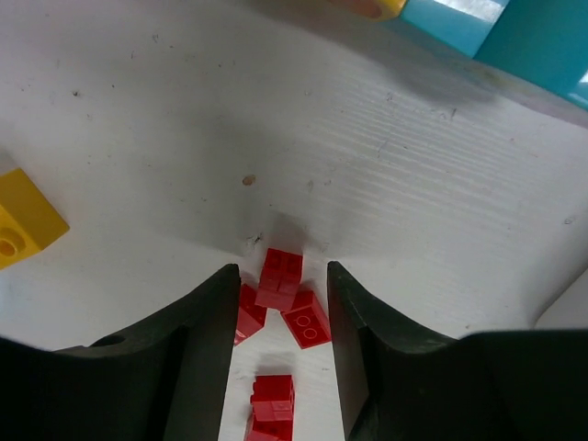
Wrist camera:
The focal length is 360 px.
1. How far does the TCP still need to travel forward to reach the level of the yellow brick (inches)?
0.4 in
2. Relative to where the hand is now, is the yellow brick left or right?
[A] right
[B] left
B
